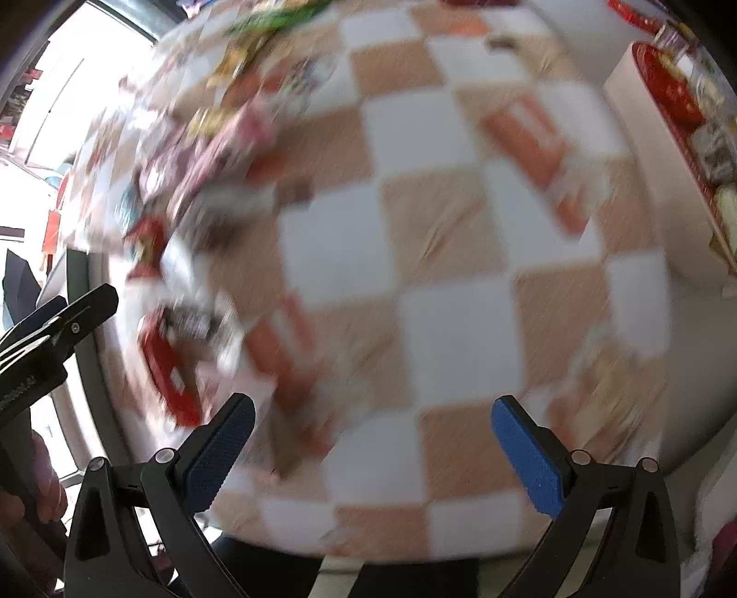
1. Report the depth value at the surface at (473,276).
Approximately 18.0 centimetres.
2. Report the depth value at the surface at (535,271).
It's about 17.1 centimetres away.
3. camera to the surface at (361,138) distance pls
Approximately 18.7 centimetres.
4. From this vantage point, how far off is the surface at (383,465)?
The surface at (383,465) sits about 20.1 centimetres away.
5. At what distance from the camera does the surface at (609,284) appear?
Its depth is about 15.8 centimetres.
